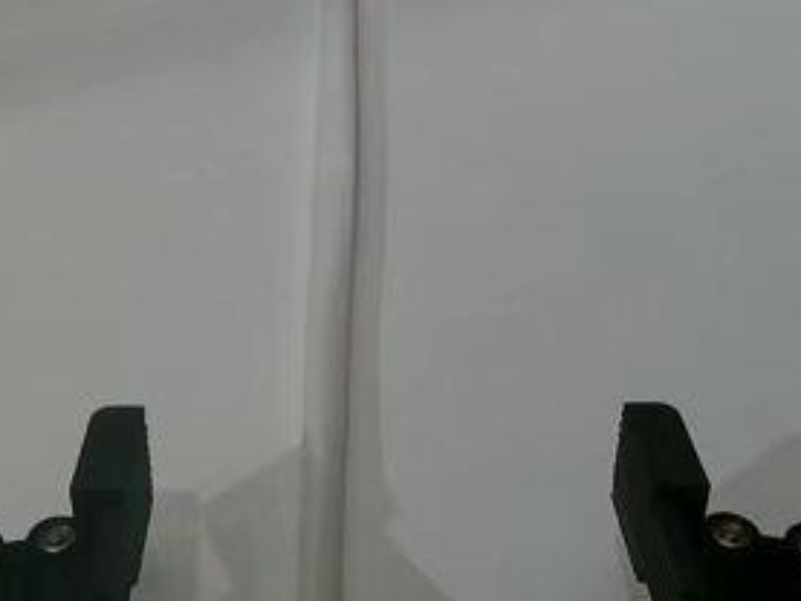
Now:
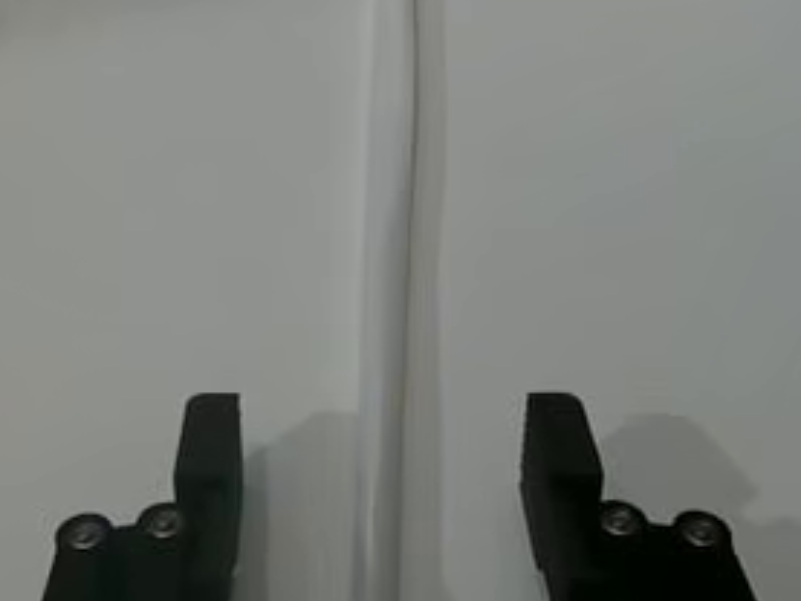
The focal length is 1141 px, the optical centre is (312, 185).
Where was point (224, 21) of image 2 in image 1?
[171, 92]
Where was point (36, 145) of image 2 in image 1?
out of view
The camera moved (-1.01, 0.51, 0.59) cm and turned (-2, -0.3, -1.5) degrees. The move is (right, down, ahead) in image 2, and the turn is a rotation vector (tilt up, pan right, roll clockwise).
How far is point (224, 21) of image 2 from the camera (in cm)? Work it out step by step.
In image 1: (171, 92)
Lens distortion: small
Corrected for the turn = (171, 92) rotated by (2, 0.3, 1.5) degrees = (180, 48)
Shift in x = 180 - 224 = -44 px
Pixels from centre = 180 - 312 = -132 px
Depth = (focal length · move right - pixels from centre · move ahead) / shift = (1141 · (-1.01) - (-132) · 0.59) / (-44) = (-1152.41 - (-77.88)) / (-44) = -1074.53 / (-44) = 24.4 cm
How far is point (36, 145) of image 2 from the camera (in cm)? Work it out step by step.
In image 1: out of view, so can't triangulate
Estimated depth ≈ 22.3 cm
